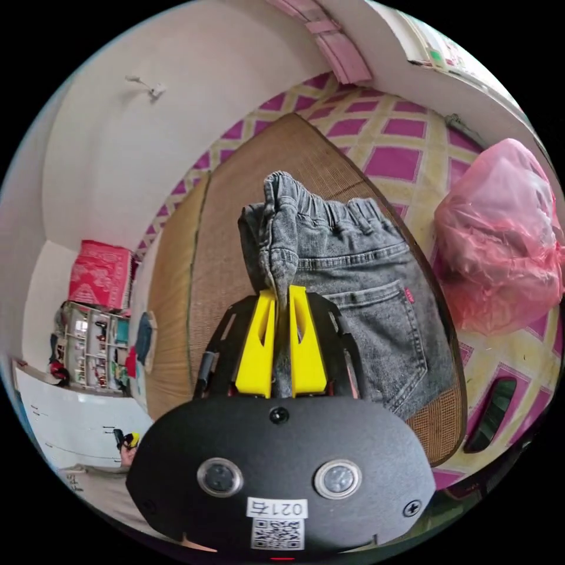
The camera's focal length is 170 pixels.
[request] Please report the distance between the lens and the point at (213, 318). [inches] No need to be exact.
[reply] ~28 inches.
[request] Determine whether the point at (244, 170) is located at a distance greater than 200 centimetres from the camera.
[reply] No.
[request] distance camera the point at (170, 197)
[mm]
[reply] ~1492 millimetres.
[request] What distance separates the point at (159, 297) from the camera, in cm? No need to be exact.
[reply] ~121 centimetres.
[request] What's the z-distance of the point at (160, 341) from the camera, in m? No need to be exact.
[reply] ~1.02 metres.
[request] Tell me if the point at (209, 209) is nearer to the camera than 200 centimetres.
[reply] Yes.
